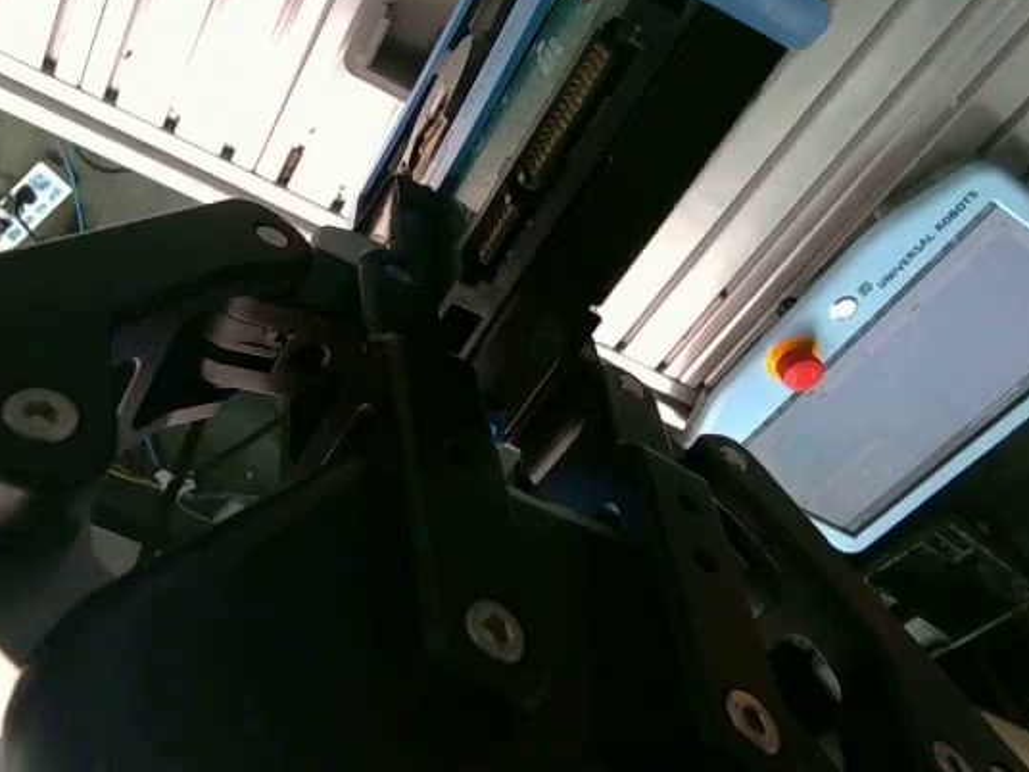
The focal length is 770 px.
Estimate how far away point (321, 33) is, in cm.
46.6
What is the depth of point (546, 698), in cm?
6.7
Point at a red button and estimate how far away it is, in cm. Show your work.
Position in the image: (801, 369)
Endpoints: (785, 353), (817, 385)
Apparent size = sqrt((817 - 785)**2 + (385 - 353)**2) = 45 px
Physical size ~ 3.1 cm
Depth = focal length * physical size / apparent size = 770 * 3.1 / 45 = 53.0 cm
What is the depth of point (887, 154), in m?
0.504
